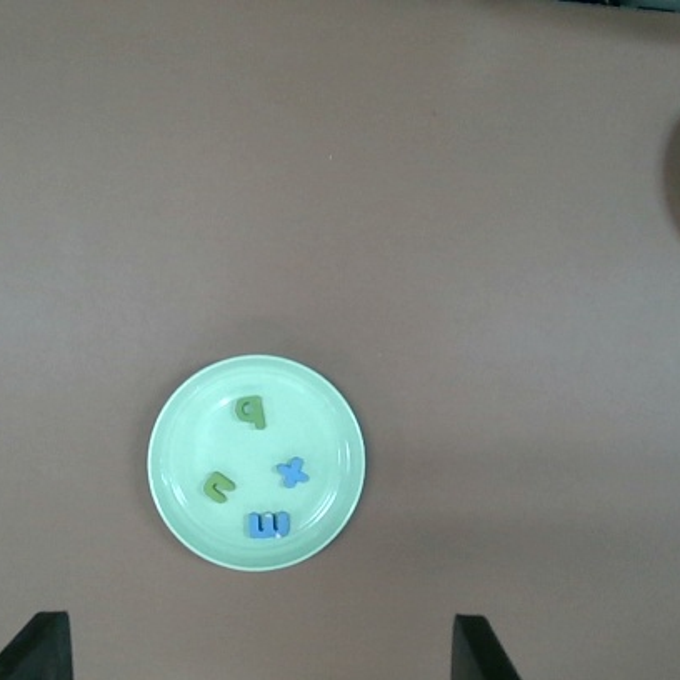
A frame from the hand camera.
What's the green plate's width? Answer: Close to 198 mm.
